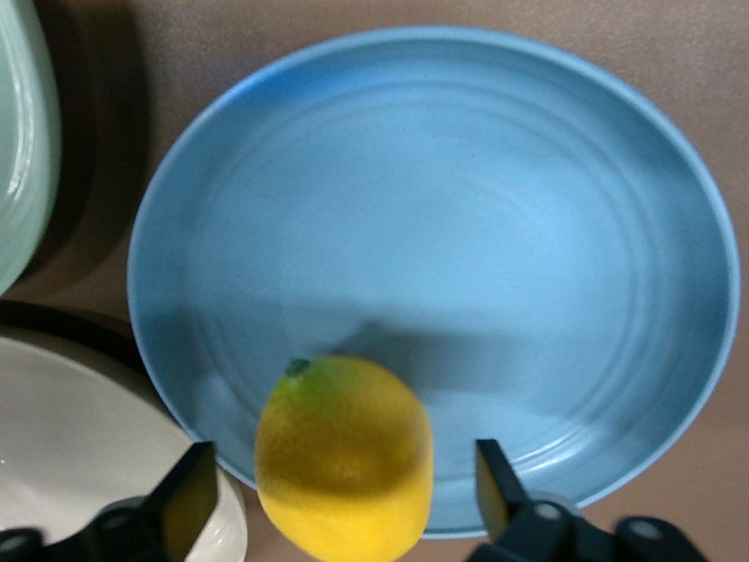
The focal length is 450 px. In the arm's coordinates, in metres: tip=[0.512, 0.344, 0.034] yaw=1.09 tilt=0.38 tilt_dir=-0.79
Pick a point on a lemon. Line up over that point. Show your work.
Lemon: pixel (344, 458)
Spot straight below the gripper: (347, 447)
Offset right in the picture: about 0.002 m
Offset up in the picture: about 0.013 m, after correcting for the viewing angle (in raw pixels, the point is below the landing spot)
Picture right, in the arm's axes = (cos(yaw), sin(yaw)) = (cos(1.09), sin(1.09)) = (0.462, 0.887)
Picture up, in the arm's axes = (-sin(yaw), cos(yaw)) = (-0.887, 0.462)
Move = offset right * picture right + offset up * picture up = 0.002 * (0.462, 0.887) + 0.013 * (-0.887, 0.462) = (-0.011, 0.008) m
Target = tip + move = (0.512, 0.344) + (-0.011, 0.008) = (0.501, 0.352) m
Length of the move = sqrt((-0.011)^2 + 0.008^2) = 0.014 m
Lined up already (within 0.02 m)? 0.014 < 0.02, so yes
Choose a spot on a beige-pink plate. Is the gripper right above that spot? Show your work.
Beige-pink plate: pixel (69, 451)
Spot straight below the gripper: (347, 447)
Offset right in the picture: about -0.154 m
Offset up in the picture: about -0.057 m
Picture right, in the arm's axes = (cos(yaw), sin(yaw)) = (cos(1.09), sin(1.09)) = (0.462, 0.887)
Picture up, in the arm's axes = (-sin(yaw), cos(yaw)) = (-0.887, 0.462)
Move = offset right * picture right + offset up * picture up = -0.154 * (0.462, 0.887) + (-0.057) * (-0.887, 0.462) = (-0.021, -0.163) m
Target = tip + move = (0.512, 0.344) + (-0.021, -0.163) = (0.491, 0.181) m
Length of the move = sqrt((-0.021)^2 + (-0.163)^2) = 0.164 m
Lined up (within 0.02 m)? 0.164 >= 0.02, so no
